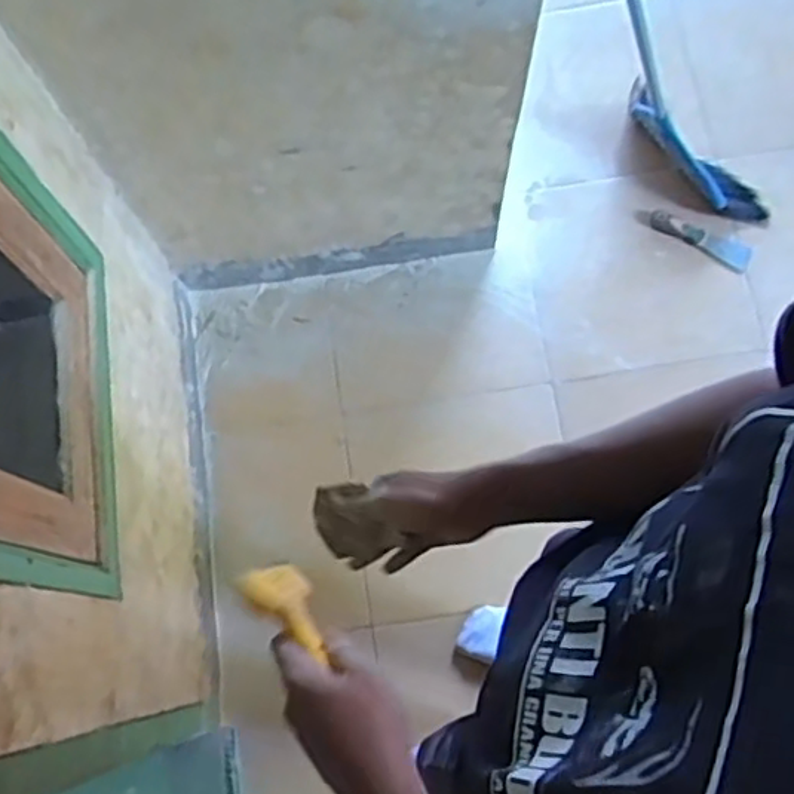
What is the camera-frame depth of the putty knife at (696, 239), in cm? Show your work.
Edge pixels: (641, 211), (748, 267)
Real size across the view: about 22.6 cm
Size in the image = sqrt((748 - 641)^2 + (267 - 211)^2) = 121 px
Focal length: about 840 px
Depth = focal length * real size / size in the image = 840 * 22.6 / 121 = 156.9 cm
